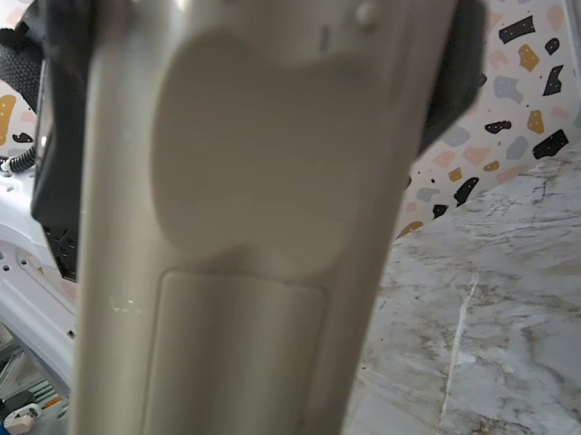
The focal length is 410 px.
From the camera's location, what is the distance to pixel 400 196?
2.64 inches

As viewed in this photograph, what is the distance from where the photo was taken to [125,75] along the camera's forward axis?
0.171ft

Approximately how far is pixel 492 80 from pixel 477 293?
375mm

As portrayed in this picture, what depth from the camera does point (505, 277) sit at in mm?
542

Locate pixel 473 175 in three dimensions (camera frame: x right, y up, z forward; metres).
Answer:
(0.302, 0.067, 0.792)

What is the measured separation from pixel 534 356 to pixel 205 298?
1.508ft

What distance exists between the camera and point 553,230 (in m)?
0.58

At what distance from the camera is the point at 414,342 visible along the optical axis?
50.6cm

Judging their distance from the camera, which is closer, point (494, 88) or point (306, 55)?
point (306, 55)

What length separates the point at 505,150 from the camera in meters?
0.79

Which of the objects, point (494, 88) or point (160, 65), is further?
point (494, 88)

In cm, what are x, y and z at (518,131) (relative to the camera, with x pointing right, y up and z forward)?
(36.7, 13.3, 78.5)

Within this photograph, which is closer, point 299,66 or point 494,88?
point 299,66

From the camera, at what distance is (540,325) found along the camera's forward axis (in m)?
0.47

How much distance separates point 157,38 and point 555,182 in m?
0.72

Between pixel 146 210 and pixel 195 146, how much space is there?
11mm

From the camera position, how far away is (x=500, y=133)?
0.78 m

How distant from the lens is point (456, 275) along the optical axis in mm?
579

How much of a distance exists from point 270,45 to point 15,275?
0.41 meters

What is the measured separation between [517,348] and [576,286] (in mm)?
98

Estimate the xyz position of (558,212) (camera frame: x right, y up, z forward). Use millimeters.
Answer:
(331, 5, 609)
